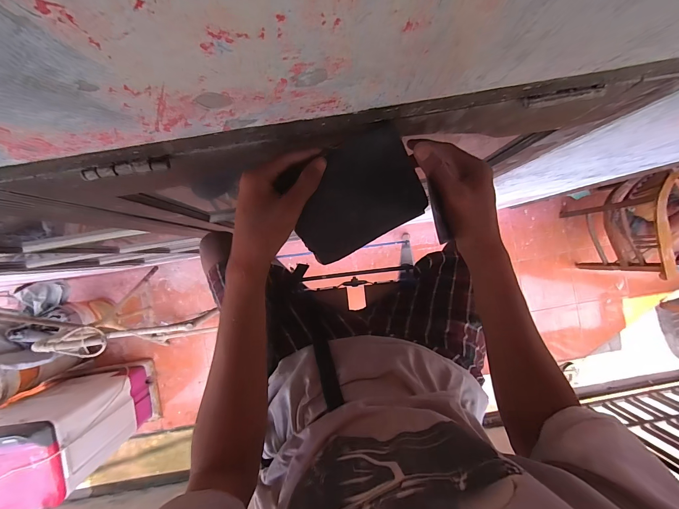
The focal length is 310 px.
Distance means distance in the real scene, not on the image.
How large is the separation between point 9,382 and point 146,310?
0.770 metres

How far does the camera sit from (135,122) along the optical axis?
0.227 metres

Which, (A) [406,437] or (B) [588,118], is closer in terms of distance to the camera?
(A) [406,437]

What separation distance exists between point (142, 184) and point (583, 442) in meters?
0.602

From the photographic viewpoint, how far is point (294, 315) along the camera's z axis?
0.543m

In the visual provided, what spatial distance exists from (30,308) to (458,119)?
2599 mm

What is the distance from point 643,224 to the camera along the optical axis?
1986 millimetres

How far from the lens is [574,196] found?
7.520 ft

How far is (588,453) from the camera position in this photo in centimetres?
27.7

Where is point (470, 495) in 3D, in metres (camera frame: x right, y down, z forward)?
(0.111, 0.203, 0.262)

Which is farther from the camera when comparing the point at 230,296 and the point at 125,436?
the point at 125,436

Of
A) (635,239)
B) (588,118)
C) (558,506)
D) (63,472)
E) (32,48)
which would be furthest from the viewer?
(635,239)

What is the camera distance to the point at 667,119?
52.6cm

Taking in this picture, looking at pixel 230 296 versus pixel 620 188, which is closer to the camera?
pixel 230 296

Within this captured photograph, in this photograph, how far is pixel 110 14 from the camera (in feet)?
0.436

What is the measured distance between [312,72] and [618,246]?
267.1 centimetres

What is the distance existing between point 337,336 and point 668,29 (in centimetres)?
47.8

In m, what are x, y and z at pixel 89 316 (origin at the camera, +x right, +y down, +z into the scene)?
(-1.686, 0.421, 2.094)

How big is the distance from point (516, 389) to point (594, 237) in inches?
102.02

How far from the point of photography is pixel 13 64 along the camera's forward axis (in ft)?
0.496

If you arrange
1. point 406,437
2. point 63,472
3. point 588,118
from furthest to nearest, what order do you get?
1. point 63,472
2. point 588,118
3. point 406,437

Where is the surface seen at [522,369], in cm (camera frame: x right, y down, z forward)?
(19.1, 12.0, 32.4)

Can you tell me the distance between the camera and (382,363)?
17.37 inches
